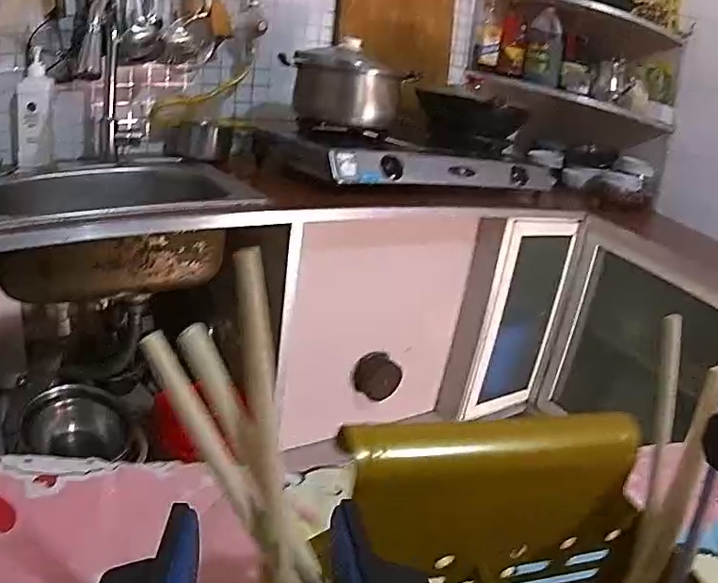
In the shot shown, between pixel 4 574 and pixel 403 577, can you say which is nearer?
pixel 403 577

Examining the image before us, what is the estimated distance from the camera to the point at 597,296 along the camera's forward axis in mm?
1540

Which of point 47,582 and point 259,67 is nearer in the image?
point 47,582

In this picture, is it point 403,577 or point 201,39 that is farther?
point 201,39

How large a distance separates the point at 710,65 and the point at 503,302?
1.19m

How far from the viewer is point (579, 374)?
161.9cm

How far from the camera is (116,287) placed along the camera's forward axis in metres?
0.94

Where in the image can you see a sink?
(102,197)

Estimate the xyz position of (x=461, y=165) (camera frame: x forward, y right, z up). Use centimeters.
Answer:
(130.4, 23.9, 29.2)

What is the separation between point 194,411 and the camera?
5.13 inches

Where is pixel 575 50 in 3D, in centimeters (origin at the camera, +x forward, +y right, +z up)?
(177.9, 75.8, 83.5)

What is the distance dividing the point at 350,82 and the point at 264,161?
11.26 inches

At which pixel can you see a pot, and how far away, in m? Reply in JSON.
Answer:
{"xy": [346, 89], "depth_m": 1.193}

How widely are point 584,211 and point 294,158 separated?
0.84 metres

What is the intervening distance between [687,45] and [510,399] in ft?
4.55

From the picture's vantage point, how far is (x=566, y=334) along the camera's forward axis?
161.1 cm

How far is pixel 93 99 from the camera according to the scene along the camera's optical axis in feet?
3.96

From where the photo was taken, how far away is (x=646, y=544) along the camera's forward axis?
183 mm

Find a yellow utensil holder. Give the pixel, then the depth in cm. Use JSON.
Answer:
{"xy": [459, 531], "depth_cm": 16.5}

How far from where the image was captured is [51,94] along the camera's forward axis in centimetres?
112.4
